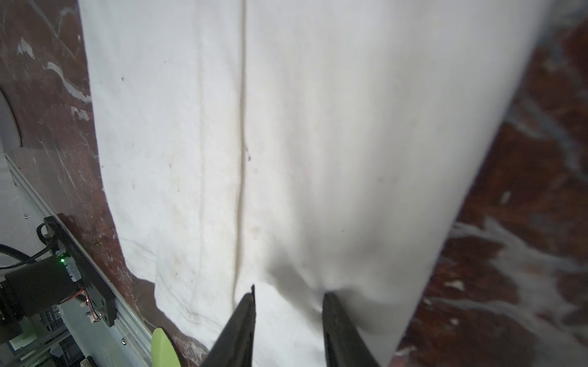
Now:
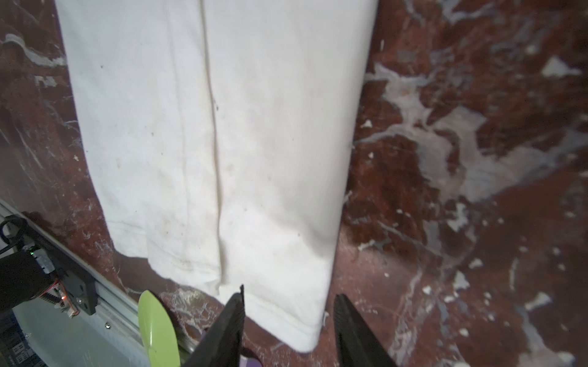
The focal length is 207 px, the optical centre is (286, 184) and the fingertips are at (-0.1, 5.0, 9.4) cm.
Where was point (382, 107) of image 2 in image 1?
[486, 274]
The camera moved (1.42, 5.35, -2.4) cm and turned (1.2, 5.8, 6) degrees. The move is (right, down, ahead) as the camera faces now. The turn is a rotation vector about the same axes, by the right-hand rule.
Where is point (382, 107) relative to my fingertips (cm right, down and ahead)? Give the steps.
In image 1: (486, 274)
Lens distortion: small
Without the rotation = (486, 274) rotated by (-1.2, -5.8, -6) degrees = (458, 252)
Disparity in y = 252 - 107 = 145 px
Pixels from centre = 252 - 184 = 68 px
Depth = (focal length * move down - pixels from centre * move ahead) / disparity = (207 * 5.35 - 68 * (-2.4)) / 145 = (1107.45 - (-163.2)) / 145 = 1270.65 / 145 = 8.8 cm
Right of the camera ~ 4.1 cm
Down from the camera ~ -3.1 cm
Offset = (right, down, depth) - fingertips = (4.1, -3.1, 8.8) - (-0.1, 5.0, 9.4) = (4.2, -8.1, -0.6) cm
Between the fingers? no
